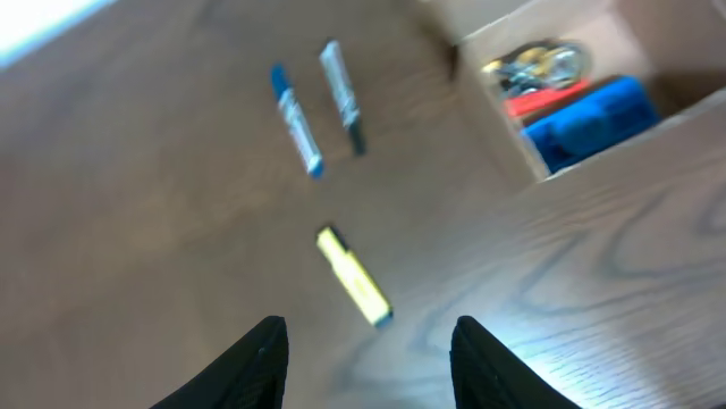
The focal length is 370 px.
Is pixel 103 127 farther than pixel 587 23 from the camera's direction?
Yes

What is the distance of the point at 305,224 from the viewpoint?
1.380ft

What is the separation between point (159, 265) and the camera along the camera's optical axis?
44.3 cm

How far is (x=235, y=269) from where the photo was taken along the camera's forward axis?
428 millimetres

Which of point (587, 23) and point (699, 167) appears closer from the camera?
point (699, 167)

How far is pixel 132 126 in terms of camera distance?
0.47 meters

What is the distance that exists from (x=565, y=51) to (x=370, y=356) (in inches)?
14.66

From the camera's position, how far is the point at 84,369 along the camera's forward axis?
17.55 inches

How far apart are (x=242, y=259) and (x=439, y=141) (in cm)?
26.2

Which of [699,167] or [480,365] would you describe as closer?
[480,365]

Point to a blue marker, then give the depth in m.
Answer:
(296, 119), 0.430 m

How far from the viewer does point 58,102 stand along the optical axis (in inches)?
19.14

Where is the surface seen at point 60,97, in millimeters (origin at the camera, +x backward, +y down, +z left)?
(-486, -144, 407)

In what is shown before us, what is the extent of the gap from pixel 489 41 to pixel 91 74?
0.50 metres

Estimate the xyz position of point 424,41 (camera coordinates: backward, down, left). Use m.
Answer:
(-0.419, -0.187, -0.067)

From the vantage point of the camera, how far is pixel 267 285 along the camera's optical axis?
1.381 feet

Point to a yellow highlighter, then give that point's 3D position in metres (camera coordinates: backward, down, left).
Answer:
(353, 276), at (-0.394, 0.076, 0.013)

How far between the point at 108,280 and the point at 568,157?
545 millimetres

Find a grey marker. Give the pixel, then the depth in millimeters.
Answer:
(342, 97), 427 millimeters

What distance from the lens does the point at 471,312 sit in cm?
38.6
